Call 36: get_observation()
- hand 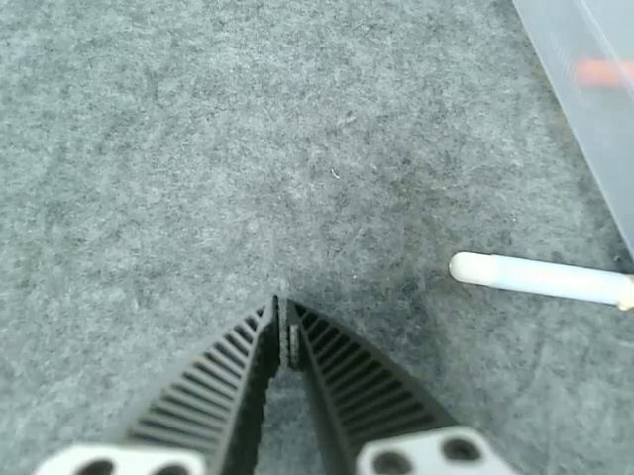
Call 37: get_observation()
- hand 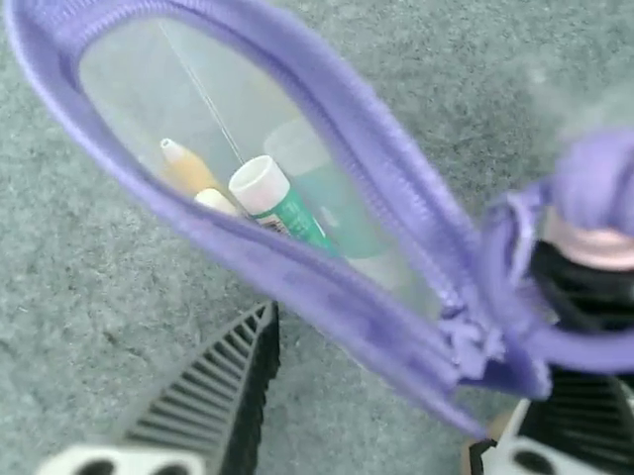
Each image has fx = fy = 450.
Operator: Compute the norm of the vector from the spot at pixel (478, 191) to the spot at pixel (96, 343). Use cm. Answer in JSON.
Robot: {"estimate_cm": 27.3}
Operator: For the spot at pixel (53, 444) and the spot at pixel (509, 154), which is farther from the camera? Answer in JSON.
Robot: {"estimate": "spot at pixel (509, 154)"}
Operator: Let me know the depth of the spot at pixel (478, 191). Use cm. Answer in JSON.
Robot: {"estimate_cm": 32.7}
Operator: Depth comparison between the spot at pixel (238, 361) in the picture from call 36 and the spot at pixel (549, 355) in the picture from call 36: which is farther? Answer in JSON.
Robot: {"estimate": "spot at pixel (549, 355) in the picture from call 36"}
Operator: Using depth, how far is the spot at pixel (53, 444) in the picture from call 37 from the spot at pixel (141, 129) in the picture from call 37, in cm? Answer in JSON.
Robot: {"estimate_cm": 19.7}
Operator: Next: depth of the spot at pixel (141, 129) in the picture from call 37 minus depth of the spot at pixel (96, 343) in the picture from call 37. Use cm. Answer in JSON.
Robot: {"estimate_cm": 4.0}
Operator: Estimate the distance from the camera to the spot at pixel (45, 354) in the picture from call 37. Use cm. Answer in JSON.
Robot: {"estimate_cm": 25.7}
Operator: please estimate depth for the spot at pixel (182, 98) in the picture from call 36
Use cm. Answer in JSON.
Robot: {"estimate_cm": 18.7}
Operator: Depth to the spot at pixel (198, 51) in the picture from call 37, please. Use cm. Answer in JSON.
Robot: {"estimate_cm": 31.6}
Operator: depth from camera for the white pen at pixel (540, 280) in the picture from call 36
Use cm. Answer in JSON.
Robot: {"estimate_cm": 16.7}
